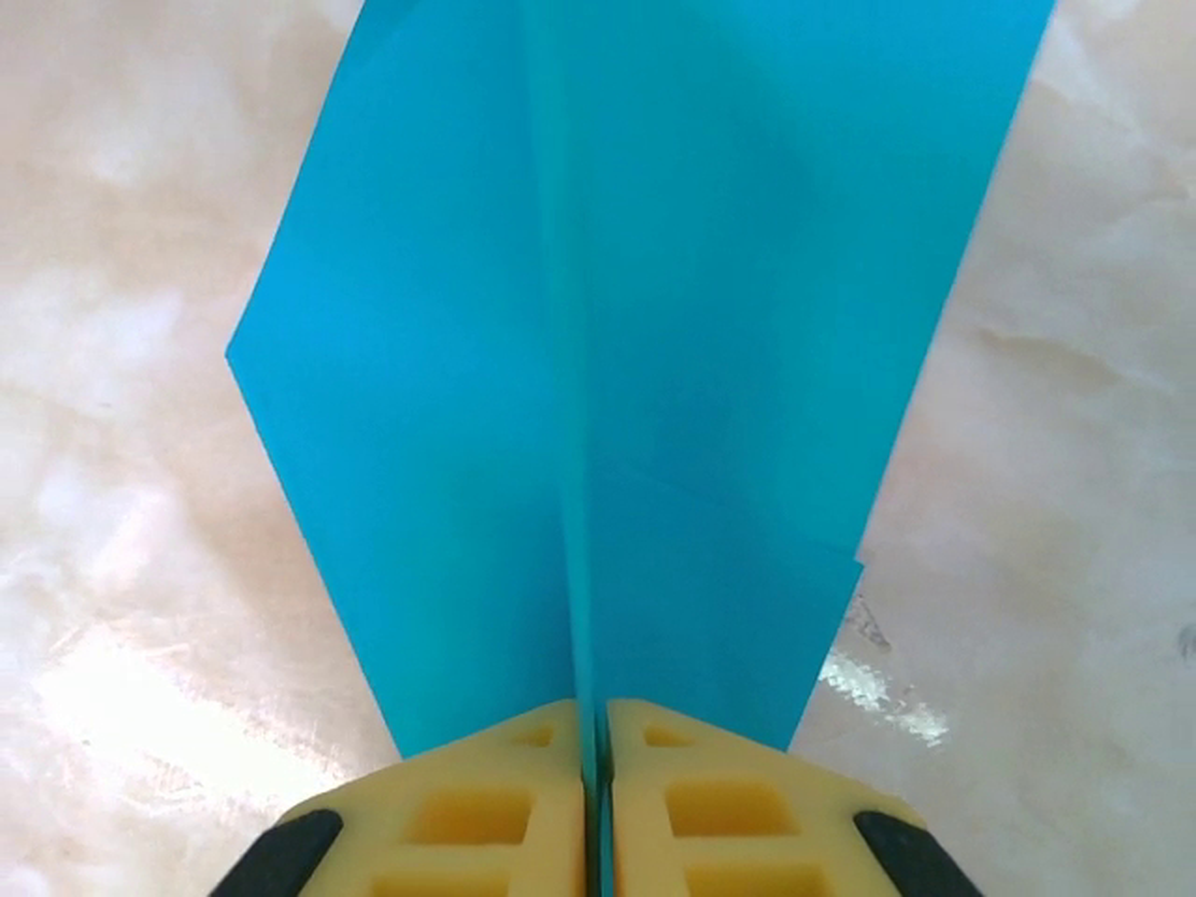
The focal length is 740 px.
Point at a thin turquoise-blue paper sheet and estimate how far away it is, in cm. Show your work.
Pixel: (587, 327)
Edge pixels: (283, 225), (895, 434)
Apparent span = √((895 - 283)² + (434 - 225)²) = 647 px
Real span ≈ 9.3 cm
Depth = focal length × real span / apparent span = 740 × 9.3 / 647 = 10.6 cm
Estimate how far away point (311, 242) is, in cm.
10.4
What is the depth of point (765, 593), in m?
0.103
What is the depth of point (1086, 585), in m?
0.108
